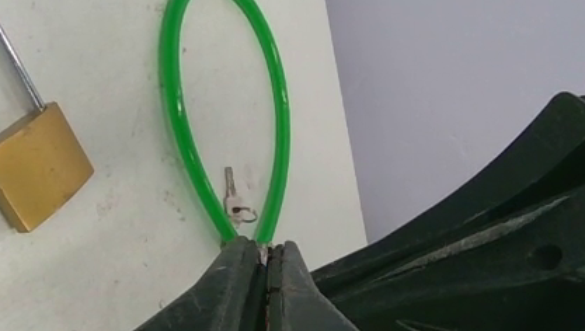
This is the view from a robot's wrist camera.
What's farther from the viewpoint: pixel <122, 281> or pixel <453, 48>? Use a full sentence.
Comparing pixel <453, 48> and pixel <122, 281>, the more distant object is pixel <453, 48>.
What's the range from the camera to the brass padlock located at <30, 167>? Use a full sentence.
The distance between the camera and the brass padlock located at <30, 167> comes out to 29.7 centimetres.
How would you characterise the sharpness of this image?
The image is somewhat soft and lacks fine detail.
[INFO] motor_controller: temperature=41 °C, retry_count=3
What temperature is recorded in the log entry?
41 °C
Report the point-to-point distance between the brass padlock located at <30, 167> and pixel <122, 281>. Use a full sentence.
A straight line from the brass padlock located at <30, 167> to pixel <122, 281> would be 10.5 centimetres long.
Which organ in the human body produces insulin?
The pancreas
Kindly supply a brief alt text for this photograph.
A dark gripper at the end of a green loop, near keys and a brass padlock on a pale surface.
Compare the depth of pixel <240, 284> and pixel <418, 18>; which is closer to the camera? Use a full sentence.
Pixel <240, 284> and pixel <418, 18> differ in depth, and the closer of them is pixel <240, 284>.
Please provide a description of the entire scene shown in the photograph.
A dark gripper reaches in from the lower right over a pale, slightly marked surface and meets the end of a bright green loop. A small set of keys lies inside the loop, and a brass padlock rests at the left. A plain greyish area is visible beyond the edge of the surface.
